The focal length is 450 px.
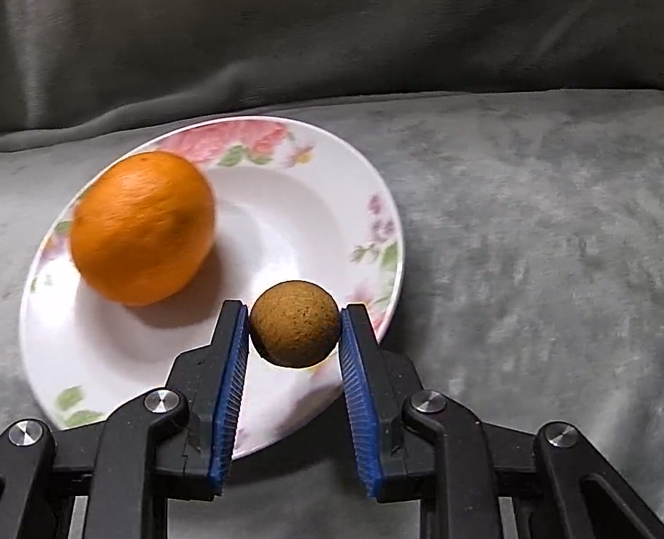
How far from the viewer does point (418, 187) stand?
8.74 inches

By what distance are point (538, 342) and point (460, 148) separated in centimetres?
11.5

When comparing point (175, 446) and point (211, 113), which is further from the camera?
point (211, 113)

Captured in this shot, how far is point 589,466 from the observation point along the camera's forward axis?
65mm

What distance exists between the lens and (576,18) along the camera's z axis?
8.22 inches

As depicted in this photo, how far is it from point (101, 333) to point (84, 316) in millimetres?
12

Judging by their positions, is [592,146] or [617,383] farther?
[592,146]

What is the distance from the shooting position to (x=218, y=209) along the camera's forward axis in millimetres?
224

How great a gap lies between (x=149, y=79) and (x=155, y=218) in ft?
0.55

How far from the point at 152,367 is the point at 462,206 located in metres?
0.16

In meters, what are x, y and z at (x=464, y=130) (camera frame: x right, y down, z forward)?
(0.077, -0.077, 0.239)

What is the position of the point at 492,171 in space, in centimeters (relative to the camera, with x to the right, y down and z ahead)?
(8.4, -4.8, 22.0)

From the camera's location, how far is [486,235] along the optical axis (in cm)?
20.0

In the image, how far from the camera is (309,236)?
0.20 meters

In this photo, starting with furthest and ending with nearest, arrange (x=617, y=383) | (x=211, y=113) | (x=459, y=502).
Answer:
(x=211, y=113)
(x=617, y=383)
(x=459, y=502)

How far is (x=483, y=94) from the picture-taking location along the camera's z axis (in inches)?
9.98

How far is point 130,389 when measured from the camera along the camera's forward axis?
17.2 cm

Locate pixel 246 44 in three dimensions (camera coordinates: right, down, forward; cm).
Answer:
(-5.1, -13.9, 25.0)

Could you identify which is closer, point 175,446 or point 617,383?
point 175,446

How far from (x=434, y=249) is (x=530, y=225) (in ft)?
0.16

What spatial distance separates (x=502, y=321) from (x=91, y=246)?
6.63 inches

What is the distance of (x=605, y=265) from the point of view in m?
0.18

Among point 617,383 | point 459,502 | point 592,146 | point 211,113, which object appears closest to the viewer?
point 459,502
